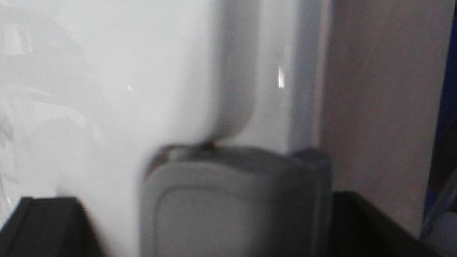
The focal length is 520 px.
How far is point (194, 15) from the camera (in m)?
0.081
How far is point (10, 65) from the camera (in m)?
0.123
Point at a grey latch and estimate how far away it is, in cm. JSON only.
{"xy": [235, 219], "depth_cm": 7.9}
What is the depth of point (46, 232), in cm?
9.3
